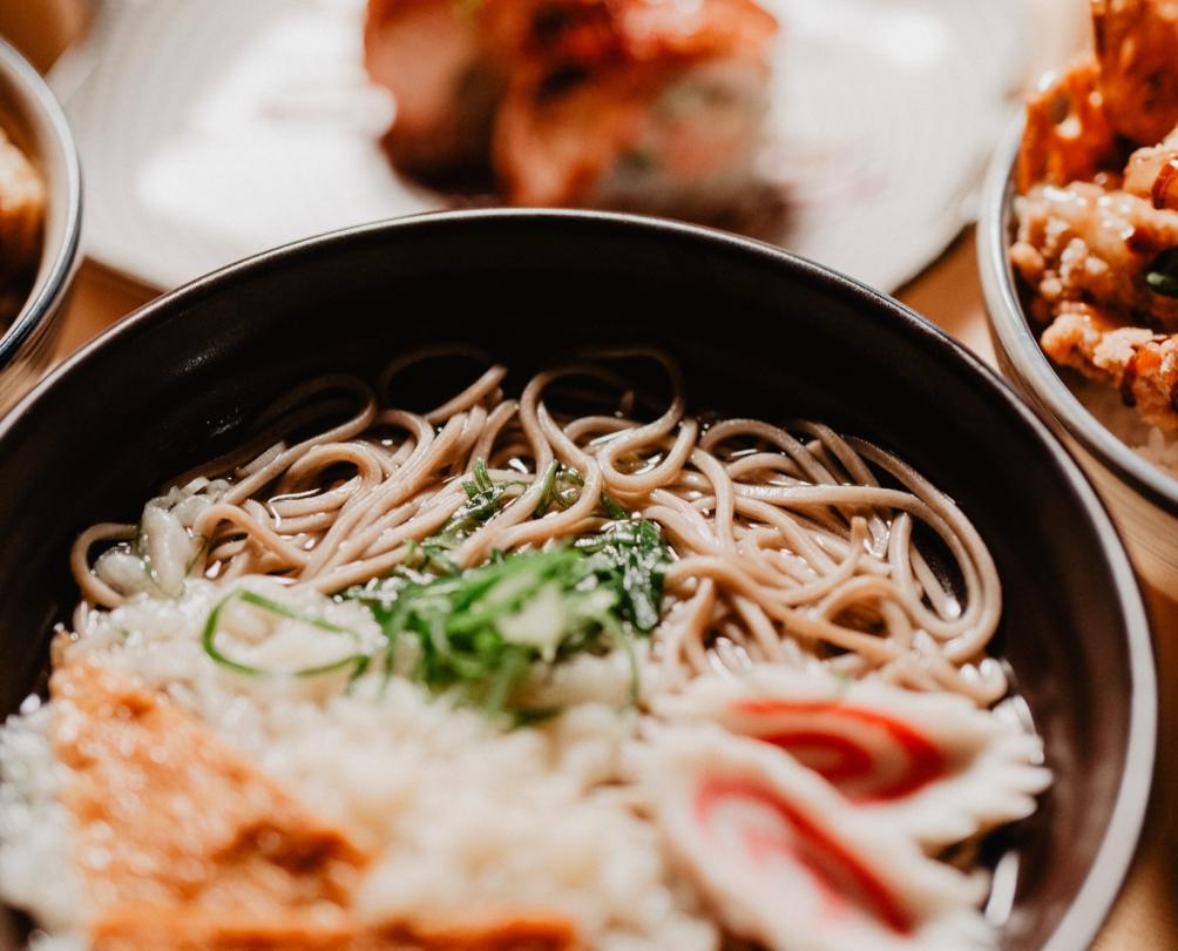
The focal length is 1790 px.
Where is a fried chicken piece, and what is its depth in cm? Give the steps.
Pixel: (1065, 130)
Edges: (1023, 193), (1094, 62)
Apparent span = sqrt((1094 - 1023)^2 + (193 - 62)^2) = 149 px
Actual span ≈ 2.5 cm
Depth = focal length * actual span / apparent span = 1790 * 2.5 / 149 = 30.0 cm
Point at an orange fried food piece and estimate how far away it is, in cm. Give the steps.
Pixel: (185, 811)
Edges: (58, 726), (340, 910)
Apparent span = sqrt((340 - 58)^2 + (910 - 726)^2) = 337 px
Actual span ≈ 4.4 cm
Depth = focal length * actual span / apparent span = 1790 * 4.4 / 337 = 23.4 cm
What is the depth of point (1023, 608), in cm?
25.2
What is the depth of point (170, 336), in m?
0.269
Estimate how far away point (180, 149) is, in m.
0.370
